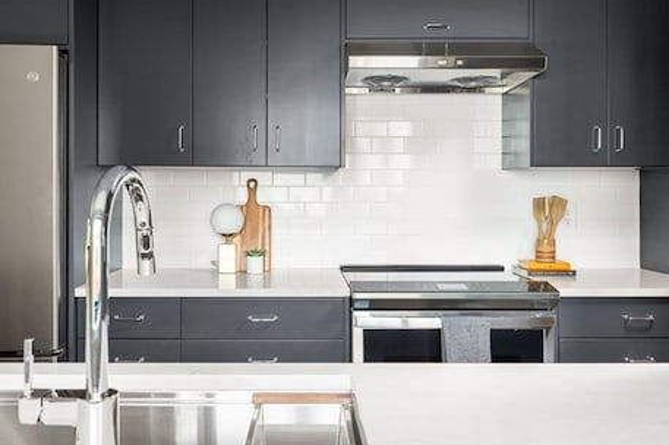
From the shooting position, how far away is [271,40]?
3.14 meters

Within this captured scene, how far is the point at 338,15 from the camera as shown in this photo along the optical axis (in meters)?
3.15

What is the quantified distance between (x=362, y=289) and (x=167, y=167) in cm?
111

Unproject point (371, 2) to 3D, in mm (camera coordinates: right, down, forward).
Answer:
(165, -995, 3162)

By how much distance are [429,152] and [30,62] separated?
6.22 feet

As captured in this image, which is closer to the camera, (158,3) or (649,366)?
(649,366)

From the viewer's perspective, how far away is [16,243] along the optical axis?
8.82 ft

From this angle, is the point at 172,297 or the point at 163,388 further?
the point at 172,297

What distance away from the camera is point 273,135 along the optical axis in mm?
3172

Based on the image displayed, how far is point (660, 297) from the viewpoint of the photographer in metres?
2.98

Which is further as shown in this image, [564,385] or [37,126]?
[37,126]

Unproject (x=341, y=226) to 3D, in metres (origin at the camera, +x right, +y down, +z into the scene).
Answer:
(0.04, 0.02, 3.55)

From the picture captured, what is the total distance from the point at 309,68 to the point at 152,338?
1361 mm

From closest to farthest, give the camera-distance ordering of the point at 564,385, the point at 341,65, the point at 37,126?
1. the point at 564,385
2. the point at 37,126
3. the point at 341,65

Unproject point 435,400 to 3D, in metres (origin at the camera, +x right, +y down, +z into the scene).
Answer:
(0.18, 0.32, 1.29)

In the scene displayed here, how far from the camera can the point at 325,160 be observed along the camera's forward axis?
3.20 m

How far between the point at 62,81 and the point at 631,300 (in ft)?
8.17

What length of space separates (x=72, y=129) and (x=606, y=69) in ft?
7.69

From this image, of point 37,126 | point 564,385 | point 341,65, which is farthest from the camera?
point 341,65

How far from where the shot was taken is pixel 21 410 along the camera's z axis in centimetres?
96

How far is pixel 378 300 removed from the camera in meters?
2.88

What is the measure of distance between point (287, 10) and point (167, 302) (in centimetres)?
139

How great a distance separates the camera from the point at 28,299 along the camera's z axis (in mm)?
2703
